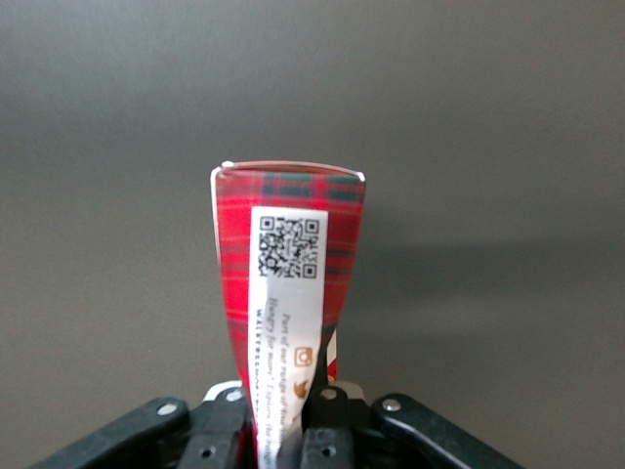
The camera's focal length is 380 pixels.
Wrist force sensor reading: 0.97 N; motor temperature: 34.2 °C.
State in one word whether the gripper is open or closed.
Closed
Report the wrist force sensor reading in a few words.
0.97 N
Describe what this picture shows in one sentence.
A black gripper holds a red tartan package with a white label and a QR code in front of a plain grey surface.
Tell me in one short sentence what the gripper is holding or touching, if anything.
It is holding a red tartan-patterned package.
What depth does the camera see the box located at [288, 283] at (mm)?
91 mm
